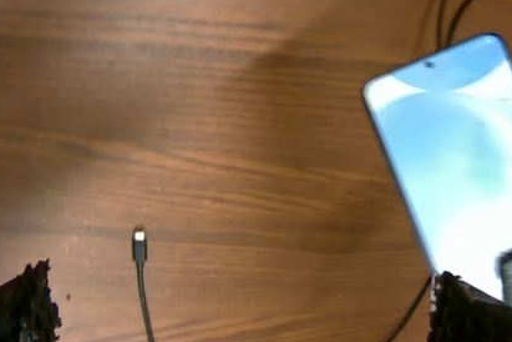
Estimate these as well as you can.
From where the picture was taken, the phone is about 21 cm away.
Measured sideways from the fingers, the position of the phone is 13 cm to the right.
